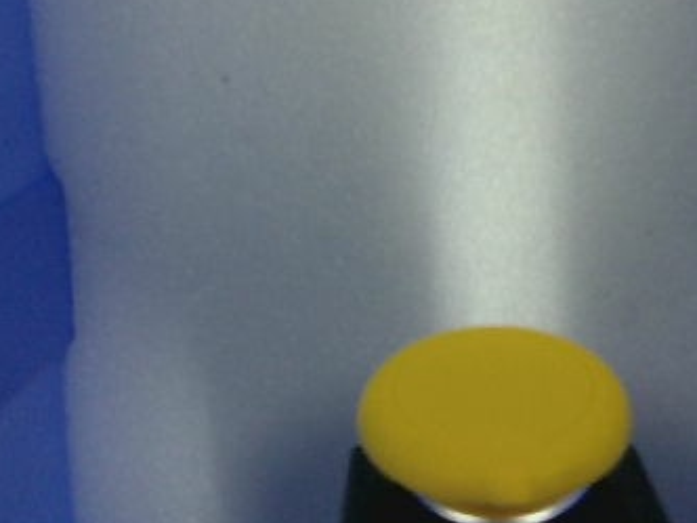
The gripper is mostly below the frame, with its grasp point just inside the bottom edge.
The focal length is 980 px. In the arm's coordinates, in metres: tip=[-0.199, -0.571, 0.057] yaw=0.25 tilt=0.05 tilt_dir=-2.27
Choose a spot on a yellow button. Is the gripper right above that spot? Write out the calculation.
Yellow button: at (498, 416)
Where the gripper would land: (493, 507)
Offset right in the image ≈ 0.000 m
Offset up in the image ≈ 0.021 m
Image right, in the arm's axes = (cos(yaw), sin(yaw)) = (cos(0.25), sin(0.25)) = (0.969, 0.247)
Image up, in the arm's axes = (-sin(yaw), cos(yaw)) = (-0.247, 0.969)
Move = offset right × image right + offset up × image up = 0.000 × (0.969, 0.247) + 0.021 × (-0.247, 0.969) = (-0.005, 0.020) m
Goal = tip + move = (-0.199, -0.571) + (-0.005, 0.020) = (-0.204, -0.551) m
Distance to move = √((-0.005)² + 0.020²) = 0.021 m
Lined up (within 0.02 m)? 0.021 ≥ 0.02, so no
